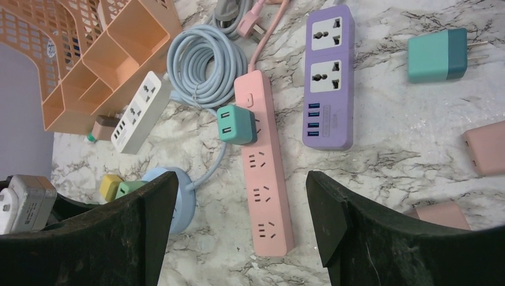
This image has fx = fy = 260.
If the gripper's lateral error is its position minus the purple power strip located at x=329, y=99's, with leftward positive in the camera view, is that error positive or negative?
positive
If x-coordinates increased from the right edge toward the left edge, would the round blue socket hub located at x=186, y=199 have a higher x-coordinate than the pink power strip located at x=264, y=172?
yes
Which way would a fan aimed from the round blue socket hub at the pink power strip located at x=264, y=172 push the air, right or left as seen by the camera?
right
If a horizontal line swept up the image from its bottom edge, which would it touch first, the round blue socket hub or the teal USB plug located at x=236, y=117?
the round blue socket hub
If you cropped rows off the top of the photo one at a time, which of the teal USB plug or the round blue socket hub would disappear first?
the teal USB plug
